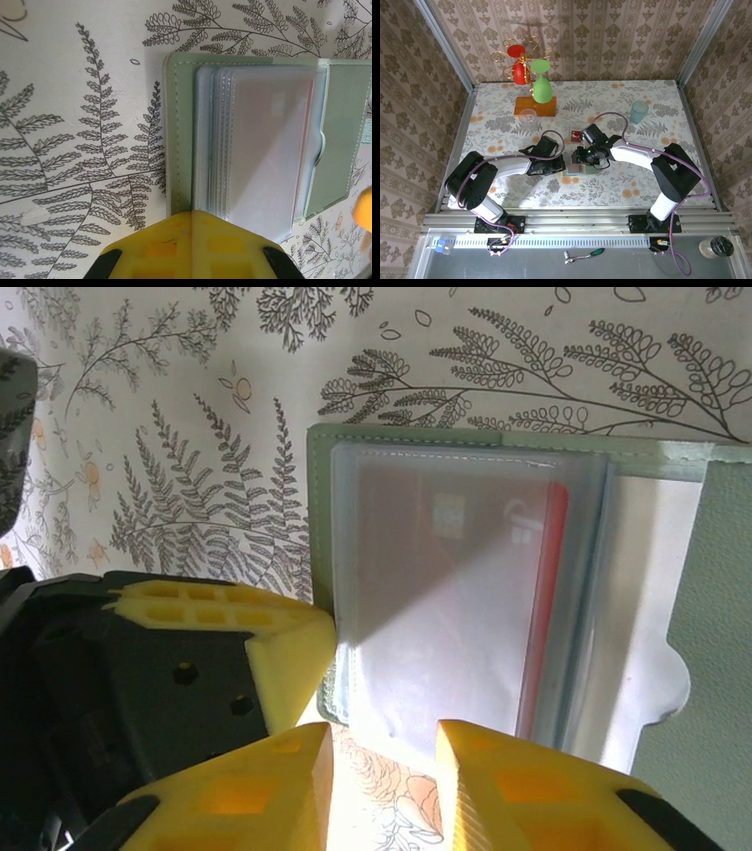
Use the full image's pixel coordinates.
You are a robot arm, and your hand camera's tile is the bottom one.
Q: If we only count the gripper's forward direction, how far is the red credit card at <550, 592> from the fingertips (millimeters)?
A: Estimated 23 mm.
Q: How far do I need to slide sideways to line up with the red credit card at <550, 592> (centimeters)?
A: Best guess: 3.8 cm right.
